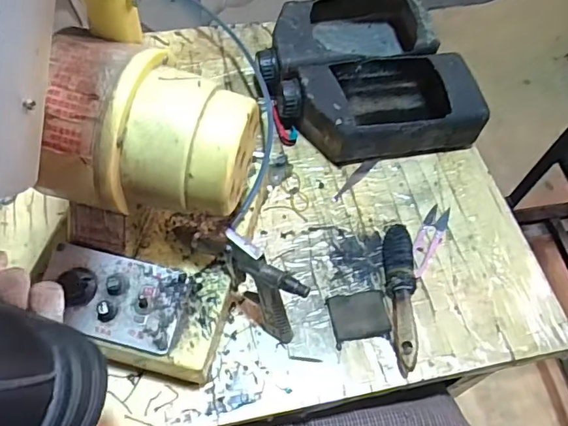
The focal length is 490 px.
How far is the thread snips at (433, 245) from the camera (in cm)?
52.7
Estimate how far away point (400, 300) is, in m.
0.47
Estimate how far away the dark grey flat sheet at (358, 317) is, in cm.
47.6
